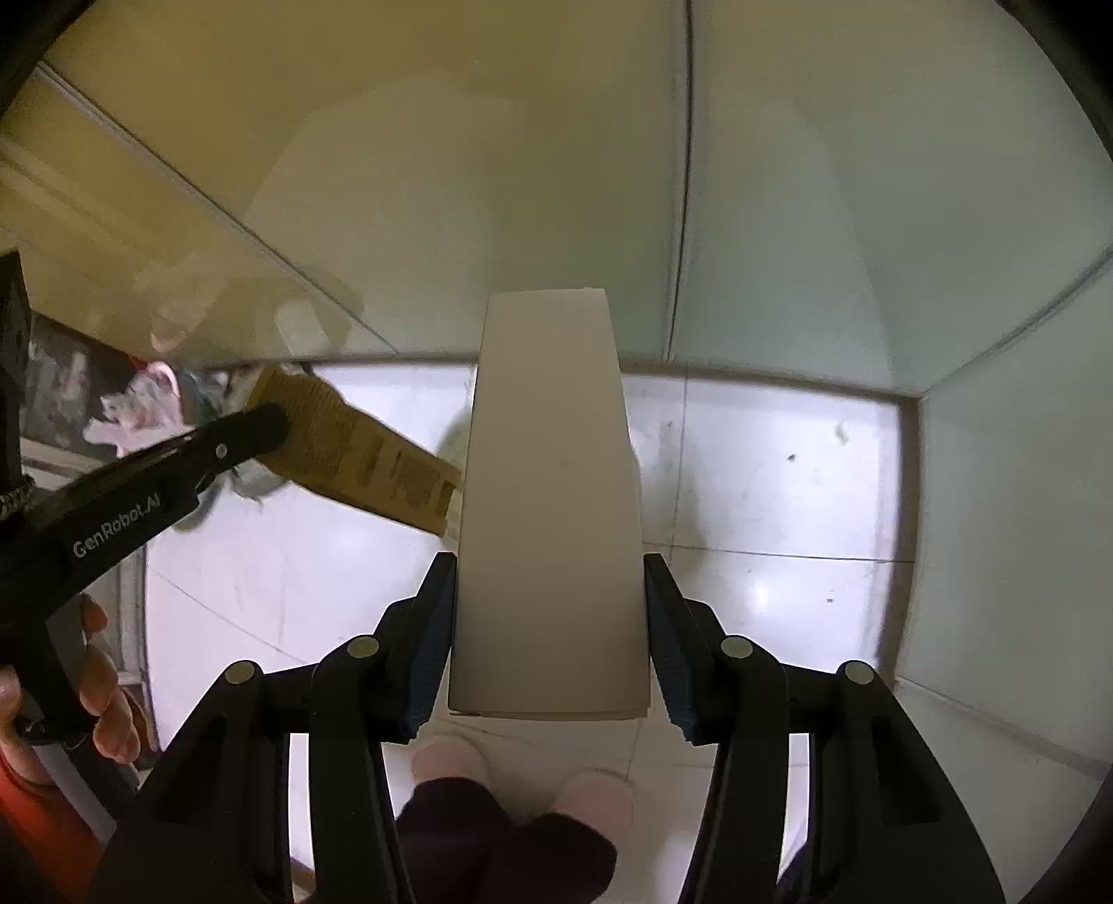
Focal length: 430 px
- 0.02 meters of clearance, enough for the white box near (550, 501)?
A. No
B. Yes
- A. No
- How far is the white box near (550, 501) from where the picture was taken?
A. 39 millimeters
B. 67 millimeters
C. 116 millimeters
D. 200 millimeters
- C. 116 millimeters
